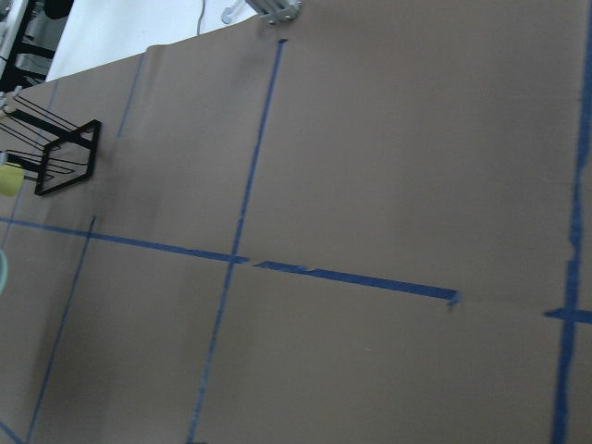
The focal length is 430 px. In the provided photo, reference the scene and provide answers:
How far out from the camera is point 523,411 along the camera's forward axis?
35.2 cm

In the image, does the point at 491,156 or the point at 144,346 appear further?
the point at 144,346

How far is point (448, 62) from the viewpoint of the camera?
1.576ft

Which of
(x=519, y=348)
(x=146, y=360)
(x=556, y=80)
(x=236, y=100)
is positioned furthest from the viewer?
(x=236, y=100)

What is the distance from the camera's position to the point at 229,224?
0.613 m

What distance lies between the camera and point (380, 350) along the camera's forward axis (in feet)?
1.429

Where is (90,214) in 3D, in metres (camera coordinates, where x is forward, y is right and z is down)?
(0.853, -0.413, -0.013)

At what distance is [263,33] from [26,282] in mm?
738

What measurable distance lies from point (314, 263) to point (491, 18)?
33.6 cm

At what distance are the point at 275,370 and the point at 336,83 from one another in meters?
0.372

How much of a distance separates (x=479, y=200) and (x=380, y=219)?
10.5 centimetres

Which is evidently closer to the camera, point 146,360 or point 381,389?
point 381,389

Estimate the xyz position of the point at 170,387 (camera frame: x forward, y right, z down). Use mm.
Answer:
(593, -175, 231)

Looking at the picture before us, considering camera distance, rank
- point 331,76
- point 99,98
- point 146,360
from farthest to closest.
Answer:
point 99,98 → point 146,360 → point 331,76

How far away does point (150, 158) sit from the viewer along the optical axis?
0.782m

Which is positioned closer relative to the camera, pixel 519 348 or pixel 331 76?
pixel 519 348

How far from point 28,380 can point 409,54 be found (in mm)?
882

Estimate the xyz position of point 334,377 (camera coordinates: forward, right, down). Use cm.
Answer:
(45.6, 4.0, 16.8)

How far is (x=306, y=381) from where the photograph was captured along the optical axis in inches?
18.68

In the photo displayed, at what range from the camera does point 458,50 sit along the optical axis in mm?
478

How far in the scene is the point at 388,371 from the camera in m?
0.425

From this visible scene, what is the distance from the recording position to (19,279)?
95.9 cm

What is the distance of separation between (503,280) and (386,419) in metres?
0.173
